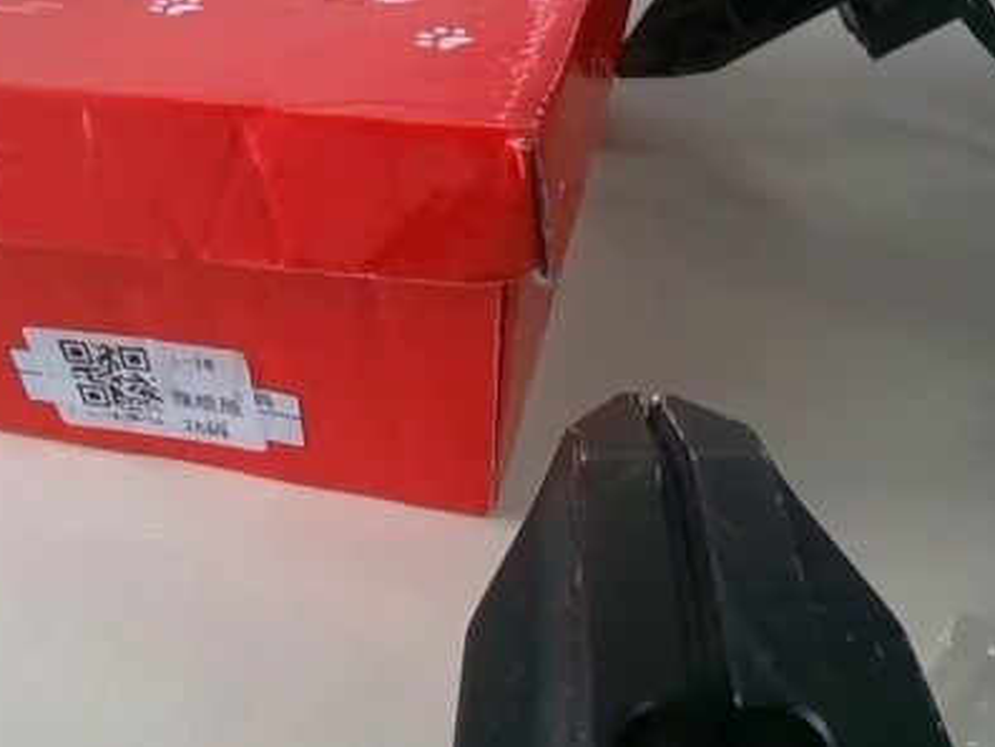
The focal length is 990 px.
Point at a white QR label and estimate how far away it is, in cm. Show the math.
Location: (139, 386)
Endpoints: (16, 367), (300, 409)
Size in the image = sqrt((300 - 16)^2 + (409 - 367)^2) = 287 px
Real size ≈ 5.6 cm
Distance from the camera = focal length * real size / size in the image = 990 * 5.6 / 287 = 19.3 cm
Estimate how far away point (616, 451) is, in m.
0.078
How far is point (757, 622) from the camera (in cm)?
6.4
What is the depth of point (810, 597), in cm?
6.6
